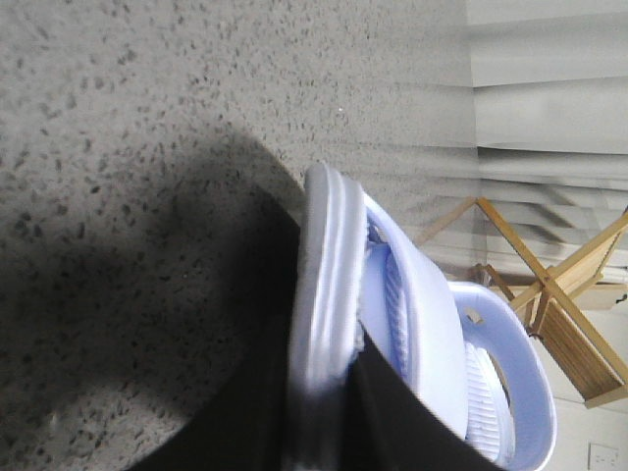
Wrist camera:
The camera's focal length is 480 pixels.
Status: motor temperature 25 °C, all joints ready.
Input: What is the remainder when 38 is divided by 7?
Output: The remainder is 3.
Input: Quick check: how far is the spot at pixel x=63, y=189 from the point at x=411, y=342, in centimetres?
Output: 9.4cm
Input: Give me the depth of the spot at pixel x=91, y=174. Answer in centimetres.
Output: 10.8cm
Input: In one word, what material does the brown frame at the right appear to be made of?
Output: Wood
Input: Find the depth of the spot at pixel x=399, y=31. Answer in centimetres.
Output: 32.2cm
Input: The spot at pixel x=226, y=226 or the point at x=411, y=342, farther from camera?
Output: the spot at pixel x=226, y=226
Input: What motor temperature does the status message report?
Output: The status message reports a motor temperature of 25 °C.
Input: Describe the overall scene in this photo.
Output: A tilted close-up shows a speckled grey surface with a blurry pale object in front. Behind it are rounded, pale blue and white items with ribbed parts. A brown wooden-looking frame and a pale, ridged backdrop are at the right.
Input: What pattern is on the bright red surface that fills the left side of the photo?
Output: The surface on the left is not bright red; it is grey with dark speckles.
